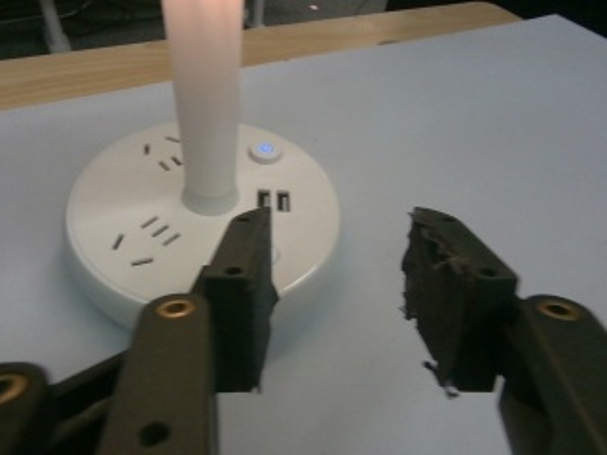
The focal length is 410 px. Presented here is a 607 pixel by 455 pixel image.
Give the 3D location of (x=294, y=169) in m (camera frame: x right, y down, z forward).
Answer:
(-0.004, -0.028, 0.200)

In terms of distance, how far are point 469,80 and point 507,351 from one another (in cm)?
33.4

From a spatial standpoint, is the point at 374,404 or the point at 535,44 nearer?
the point at 374,404

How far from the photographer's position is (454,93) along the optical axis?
334 mm

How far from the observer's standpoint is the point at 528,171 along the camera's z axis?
0.913 feet

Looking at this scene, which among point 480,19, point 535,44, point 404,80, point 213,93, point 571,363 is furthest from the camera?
point 480,19

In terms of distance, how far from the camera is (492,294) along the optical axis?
7.5cm

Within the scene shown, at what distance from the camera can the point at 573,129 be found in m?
0.324

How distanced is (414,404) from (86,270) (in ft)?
0.443

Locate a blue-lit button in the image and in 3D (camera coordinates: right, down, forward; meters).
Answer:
[262, 150], at (-0.020, -0.037, 0.201)

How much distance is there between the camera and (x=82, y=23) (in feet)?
5.036

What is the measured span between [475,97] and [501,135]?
0.162 ft

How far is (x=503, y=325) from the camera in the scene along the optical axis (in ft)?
0.249

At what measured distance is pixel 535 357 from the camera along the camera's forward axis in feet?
0.207

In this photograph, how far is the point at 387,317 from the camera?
0.187m

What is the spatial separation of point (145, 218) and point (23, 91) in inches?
7.61

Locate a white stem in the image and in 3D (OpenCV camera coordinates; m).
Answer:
[207,93], at (-0.031, -0.043, 0.131)

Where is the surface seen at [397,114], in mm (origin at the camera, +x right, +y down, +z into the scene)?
(68, -82, 300)

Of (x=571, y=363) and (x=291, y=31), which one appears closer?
(x=571, y=363)
